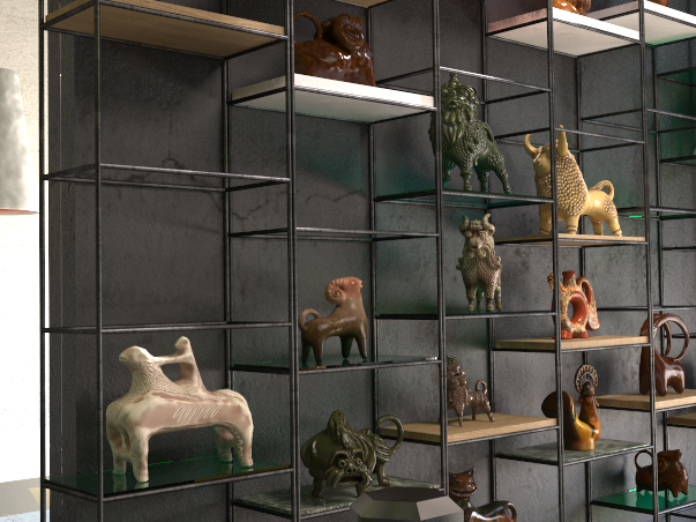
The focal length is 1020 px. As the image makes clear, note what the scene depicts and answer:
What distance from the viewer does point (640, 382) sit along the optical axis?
11.8ft

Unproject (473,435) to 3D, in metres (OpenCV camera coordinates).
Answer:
(0.34, 0.48, 2.79)

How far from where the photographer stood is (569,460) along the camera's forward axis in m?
3.06

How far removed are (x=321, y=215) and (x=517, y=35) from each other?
997 millimetres

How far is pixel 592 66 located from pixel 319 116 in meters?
1.33

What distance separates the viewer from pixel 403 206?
9.88 feet

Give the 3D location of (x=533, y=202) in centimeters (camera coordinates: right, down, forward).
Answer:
(57, -18, 310)

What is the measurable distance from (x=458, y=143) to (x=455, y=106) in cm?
10

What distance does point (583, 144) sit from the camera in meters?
3.61

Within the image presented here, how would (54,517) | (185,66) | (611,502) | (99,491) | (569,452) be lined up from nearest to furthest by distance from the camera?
(99,491) → (54,517) → (185,66) → (569,452) → (611,502)

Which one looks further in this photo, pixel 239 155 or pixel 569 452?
pixel 569 452

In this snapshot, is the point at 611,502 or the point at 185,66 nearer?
the point at 185,66

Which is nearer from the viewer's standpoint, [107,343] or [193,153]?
[107,343]

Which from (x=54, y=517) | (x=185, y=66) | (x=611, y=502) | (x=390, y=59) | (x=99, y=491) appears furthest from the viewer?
(x=611, y=502)

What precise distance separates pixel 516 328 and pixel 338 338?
0.76 m

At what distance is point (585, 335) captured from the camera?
130 inches

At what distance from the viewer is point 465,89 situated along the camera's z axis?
2878 millimetres

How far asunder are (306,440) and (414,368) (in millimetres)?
445

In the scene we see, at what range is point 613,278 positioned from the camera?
3.69 metres

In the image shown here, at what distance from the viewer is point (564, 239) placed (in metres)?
3.07

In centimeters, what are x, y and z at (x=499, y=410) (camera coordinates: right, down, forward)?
(48, 48, 326)

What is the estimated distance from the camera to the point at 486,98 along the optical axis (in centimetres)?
326

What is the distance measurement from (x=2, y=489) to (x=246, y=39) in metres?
1.16
